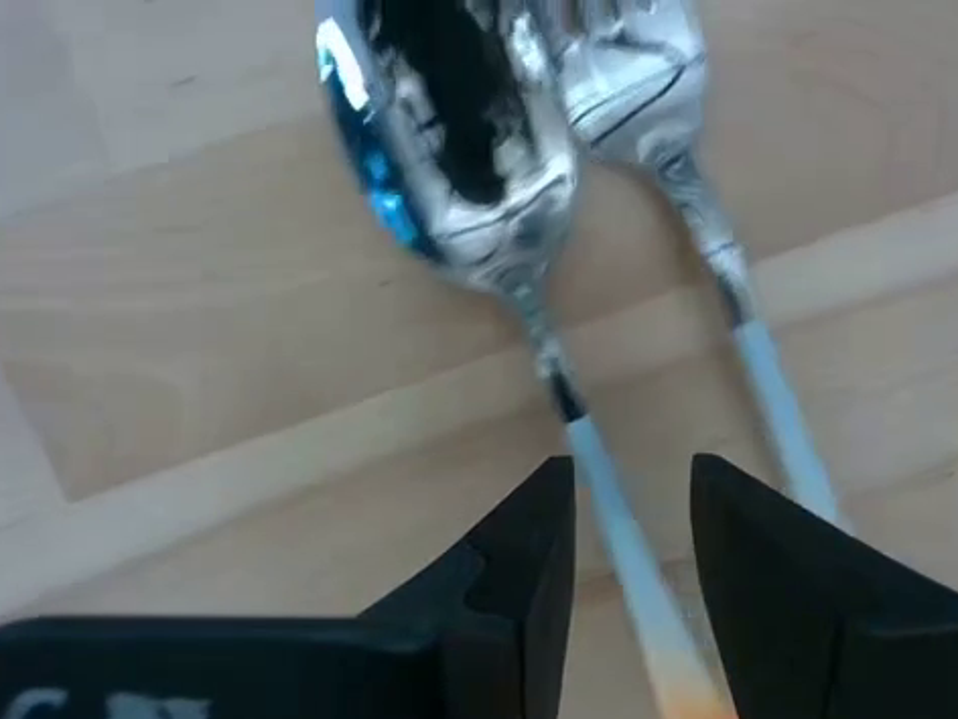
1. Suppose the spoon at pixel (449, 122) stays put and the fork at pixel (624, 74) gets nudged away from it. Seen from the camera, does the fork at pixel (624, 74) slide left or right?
Right
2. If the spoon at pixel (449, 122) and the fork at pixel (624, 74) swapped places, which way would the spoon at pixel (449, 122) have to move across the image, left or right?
Right
